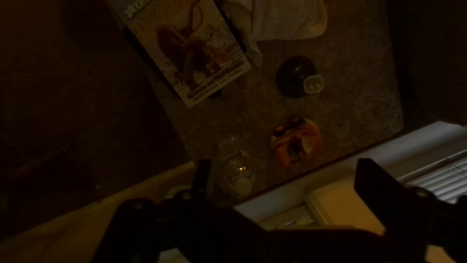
**Question:** How wide is the orange toy, so I know how far to open the claw?
**Answer:** It's about 11.3 cm across.

**Question:** At what distance from the camera does the magazine appear?
**Answer:** Somewhere near 48.4 cm.

**Question:** What's the camera depth reading for the white cloth?
**Answer:** Approximately 50.9 cm.

